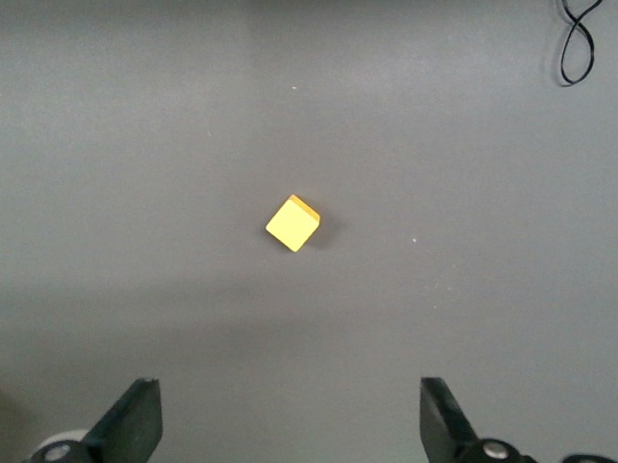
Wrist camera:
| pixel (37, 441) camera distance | 709 millimeters. |
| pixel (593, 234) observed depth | 591 millimeters. |
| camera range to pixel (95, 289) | 650 millimeters. |
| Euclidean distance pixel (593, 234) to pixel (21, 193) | 796 millimeters. |
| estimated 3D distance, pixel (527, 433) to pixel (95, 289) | 679 millimeters. |
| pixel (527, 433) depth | 656 millimeters. |
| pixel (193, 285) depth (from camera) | 639 millimeters. |
